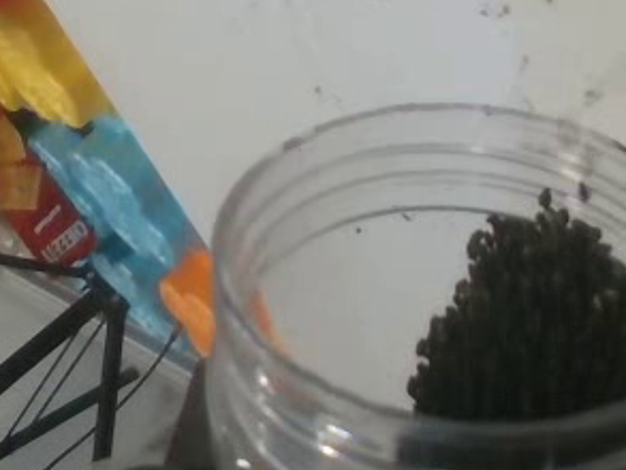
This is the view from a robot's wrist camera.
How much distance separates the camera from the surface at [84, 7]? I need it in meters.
Roughly 0.618 meters from the viewpoint.
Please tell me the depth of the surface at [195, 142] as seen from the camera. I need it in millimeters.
Close to 631 millimeters.
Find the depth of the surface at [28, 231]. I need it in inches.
The surface at [28, 231] sits about 44.3 inches away.
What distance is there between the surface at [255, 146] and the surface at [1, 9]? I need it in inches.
Approximately 16.7 inches.
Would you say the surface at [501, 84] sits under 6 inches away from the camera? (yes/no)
no
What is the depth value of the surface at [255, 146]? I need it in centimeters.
57.6 centimeters, roughly.
